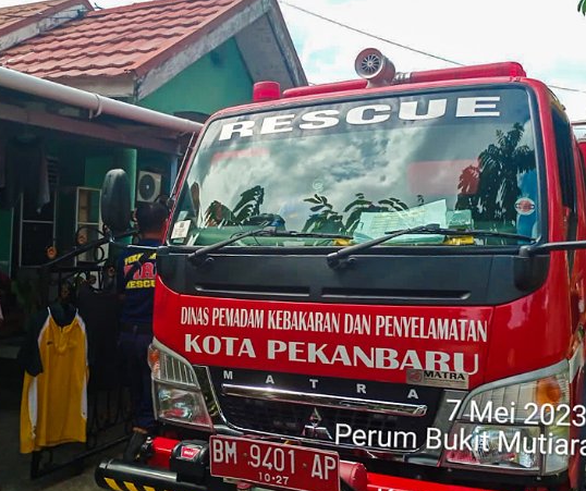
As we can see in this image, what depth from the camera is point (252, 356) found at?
2.79m

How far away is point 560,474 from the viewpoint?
2375 mm

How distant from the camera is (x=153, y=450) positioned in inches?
118

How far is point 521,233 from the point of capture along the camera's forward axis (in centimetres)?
258

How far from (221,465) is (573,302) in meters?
1.61

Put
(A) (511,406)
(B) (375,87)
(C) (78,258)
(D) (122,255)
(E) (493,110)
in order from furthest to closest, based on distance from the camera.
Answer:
(C) (78,258) → (D) (122,255) → (B) (375,87) → (E) (493,110) → (A) (511,406)

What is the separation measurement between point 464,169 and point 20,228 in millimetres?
5955

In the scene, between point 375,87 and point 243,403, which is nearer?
point 243,403

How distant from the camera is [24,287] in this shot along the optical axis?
23.0ft

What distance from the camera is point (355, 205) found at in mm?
2884

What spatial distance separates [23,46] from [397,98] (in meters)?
6.97

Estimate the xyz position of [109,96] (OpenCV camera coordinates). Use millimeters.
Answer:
(-1849, -1506, 6599)

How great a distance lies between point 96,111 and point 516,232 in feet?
12.3

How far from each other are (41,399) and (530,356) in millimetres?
3015

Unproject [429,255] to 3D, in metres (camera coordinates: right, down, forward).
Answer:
(0.53, 0.04, 2.54)

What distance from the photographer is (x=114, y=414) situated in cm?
567

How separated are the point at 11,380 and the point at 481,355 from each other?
216 inches

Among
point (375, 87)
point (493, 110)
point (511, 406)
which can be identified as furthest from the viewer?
point (375, 87)

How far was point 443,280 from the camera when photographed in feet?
8.17

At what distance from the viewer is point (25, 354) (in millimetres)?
4122

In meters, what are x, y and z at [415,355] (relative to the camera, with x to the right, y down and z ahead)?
(0.47, 0.42, 2.50)

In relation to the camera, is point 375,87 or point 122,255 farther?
point 122,255

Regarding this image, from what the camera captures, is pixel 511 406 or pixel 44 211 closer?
pixel 511 406
